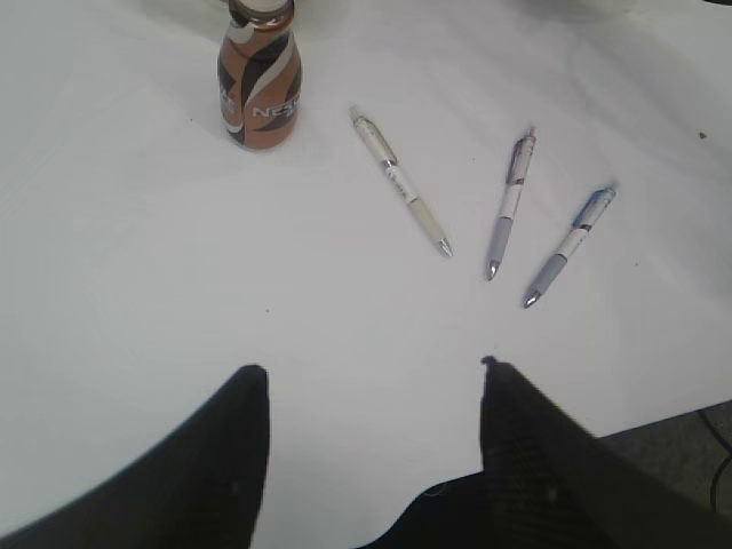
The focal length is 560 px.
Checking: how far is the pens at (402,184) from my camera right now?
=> ~0.456 m
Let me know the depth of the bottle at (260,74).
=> ~0.357 m
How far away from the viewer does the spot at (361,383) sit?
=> ~0.417 m
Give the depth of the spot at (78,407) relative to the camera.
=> ~0.376 m
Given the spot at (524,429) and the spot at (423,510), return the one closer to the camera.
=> The spot at (524,429)
